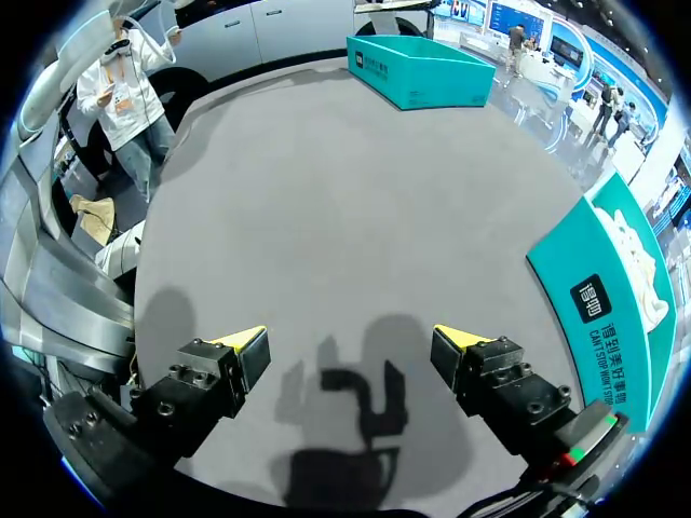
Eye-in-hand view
Compute the norm of the vector from the point at (455, 418) to the point at (191, 120). Use centimetres. Just the number. 97.3
What depth would a depth sensor at the camera report for the point at (173, 198) (centimetres)? Just the number. 35.6
The point at (421, 229) vs the point at (455, 418): is the first one farther from the camera? yes
